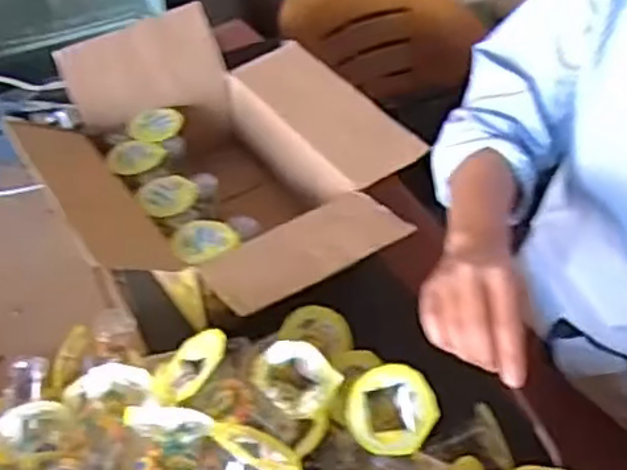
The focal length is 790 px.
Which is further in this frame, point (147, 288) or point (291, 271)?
point (147, 288)

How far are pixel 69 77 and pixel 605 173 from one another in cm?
71.7

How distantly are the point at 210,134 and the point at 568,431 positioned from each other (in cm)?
63.7

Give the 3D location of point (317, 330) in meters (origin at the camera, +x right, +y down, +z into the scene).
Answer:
(0.004, 0.101, 0.840)

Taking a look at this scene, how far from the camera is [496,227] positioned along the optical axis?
63.9cm

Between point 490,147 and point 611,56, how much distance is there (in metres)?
0.122

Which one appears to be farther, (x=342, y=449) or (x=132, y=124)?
(x=132, y=124)

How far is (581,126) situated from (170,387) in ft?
1.408

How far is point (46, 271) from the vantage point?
3.509ft

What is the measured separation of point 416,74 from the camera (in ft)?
5.655

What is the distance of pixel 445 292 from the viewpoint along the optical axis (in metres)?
0.566

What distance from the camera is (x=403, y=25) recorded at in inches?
67.36

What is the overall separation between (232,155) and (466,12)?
2.400 ft

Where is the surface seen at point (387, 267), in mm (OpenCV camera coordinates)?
(96, 42, 1055)

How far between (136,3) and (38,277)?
0.888 m

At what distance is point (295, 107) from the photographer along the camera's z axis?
110.0cm

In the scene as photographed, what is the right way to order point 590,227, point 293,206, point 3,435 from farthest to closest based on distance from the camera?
point 293,206 → point 590,227 → point 3,435

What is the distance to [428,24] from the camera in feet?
5.507

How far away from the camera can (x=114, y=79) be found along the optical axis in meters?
1.107

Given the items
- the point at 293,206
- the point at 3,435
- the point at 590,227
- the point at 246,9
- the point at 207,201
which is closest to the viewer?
the point at 3,435

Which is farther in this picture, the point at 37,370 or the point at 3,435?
the point at 37,370

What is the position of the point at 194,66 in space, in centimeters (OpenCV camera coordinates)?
(-17.5, -24.8, 116.0)

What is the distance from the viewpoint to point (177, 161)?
110.2 cm
